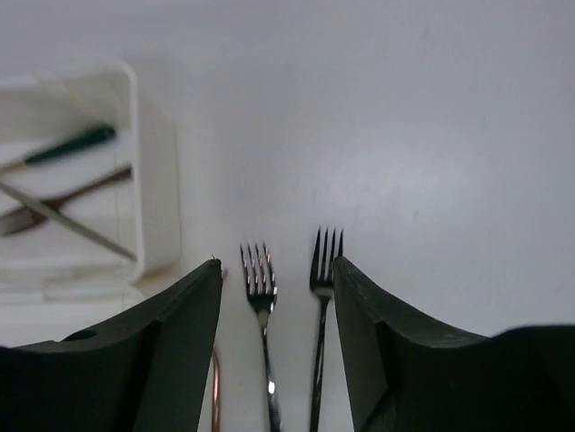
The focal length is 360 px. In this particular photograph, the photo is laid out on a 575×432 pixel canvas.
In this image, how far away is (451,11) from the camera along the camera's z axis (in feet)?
0.927

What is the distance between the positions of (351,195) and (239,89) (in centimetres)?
12.8

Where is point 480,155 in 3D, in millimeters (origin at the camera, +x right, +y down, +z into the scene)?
(150, -47, 278)

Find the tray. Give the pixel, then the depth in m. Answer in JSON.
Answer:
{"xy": [99, 207], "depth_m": 0.308}

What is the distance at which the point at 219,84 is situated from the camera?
0.302m

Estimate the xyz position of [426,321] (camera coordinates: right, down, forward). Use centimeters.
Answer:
(3.1, 2.4, 8.0)

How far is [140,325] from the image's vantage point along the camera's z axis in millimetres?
81

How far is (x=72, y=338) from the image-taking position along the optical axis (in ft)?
0.239

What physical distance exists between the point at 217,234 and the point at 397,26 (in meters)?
0.222

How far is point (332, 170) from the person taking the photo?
0.950ft

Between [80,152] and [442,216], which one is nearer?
[442,216]

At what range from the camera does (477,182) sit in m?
0.278

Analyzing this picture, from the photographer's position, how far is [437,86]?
11.12 inches

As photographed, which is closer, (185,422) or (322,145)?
(185,422)

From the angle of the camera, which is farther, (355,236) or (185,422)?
(355,236)

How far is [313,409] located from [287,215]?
15.7 cm

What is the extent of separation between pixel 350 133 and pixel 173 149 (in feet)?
0.476

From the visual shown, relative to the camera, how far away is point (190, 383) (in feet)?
0.321
